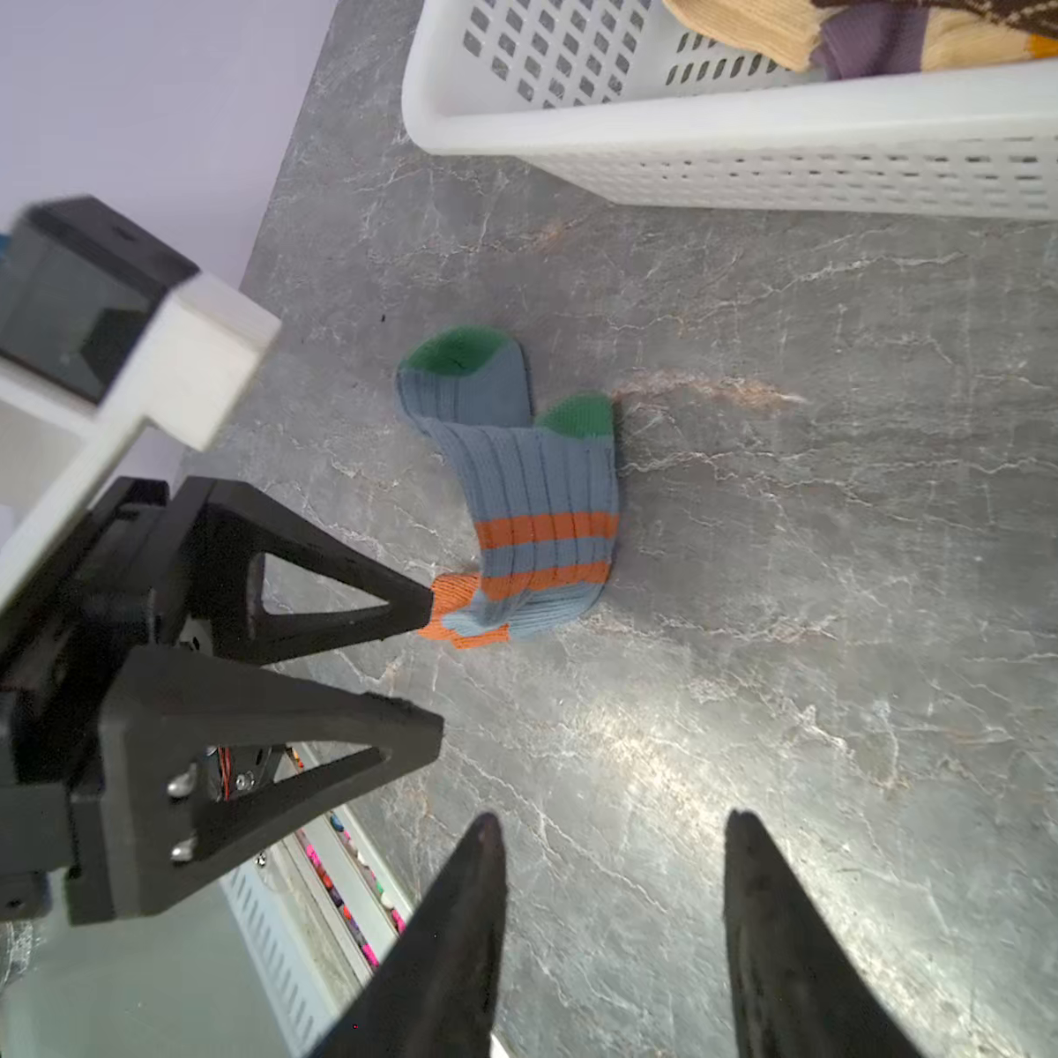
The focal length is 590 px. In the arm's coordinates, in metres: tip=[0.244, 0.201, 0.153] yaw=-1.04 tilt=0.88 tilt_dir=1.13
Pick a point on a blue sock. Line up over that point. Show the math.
Blue sock: at (537, 495)
Spot straight below the gripper: (836, 750)
Error right in the picture: about -0.101 m
Error up in the picture: about 0.091 m
Picture right, in the arm's axes = (cos(yaw), sin(yaw)) = (cos(-1.04), sin(-1.04)) = (0.506, -0.862)
Picture up, in the arm's axes = (-sin(yaw), cos(yaw)) = (0.862, 0.506)
Move = error right * picture right + error up * picture up = -0.101 * (0.506, -0.862) + 0.091 * (0.862, 0.506) = (0.027, 0.133) m
Target = tip + move = (0.244, 0.201) + (0.027, 0.133) = (0.271, 0.334) m
Length of the move = sqrt(0.027^2 + 0.133^2) = 0.136 m
Lined up before moving (within 0.02 m)? 0.136 >= 0.02, so no
